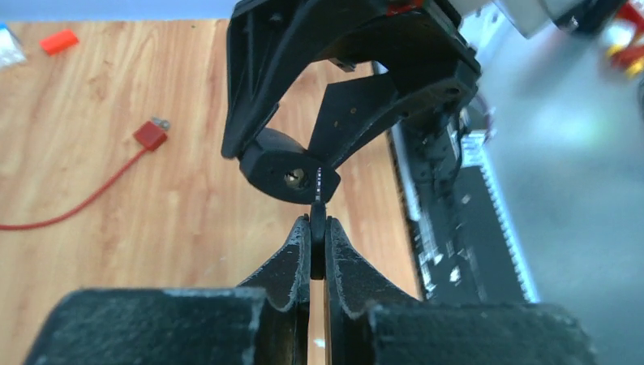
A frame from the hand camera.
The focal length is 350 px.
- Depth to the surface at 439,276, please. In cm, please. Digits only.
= 41.9
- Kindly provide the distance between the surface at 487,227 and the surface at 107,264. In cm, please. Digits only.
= 46.8
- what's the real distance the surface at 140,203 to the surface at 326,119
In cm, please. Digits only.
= 32.1
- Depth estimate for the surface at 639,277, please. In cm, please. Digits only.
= 42.9
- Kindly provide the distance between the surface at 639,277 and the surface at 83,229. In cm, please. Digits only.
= 68.8
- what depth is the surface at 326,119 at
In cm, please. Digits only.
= 23.8
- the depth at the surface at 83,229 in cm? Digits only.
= 42.5
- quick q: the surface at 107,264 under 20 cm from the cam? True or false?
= false
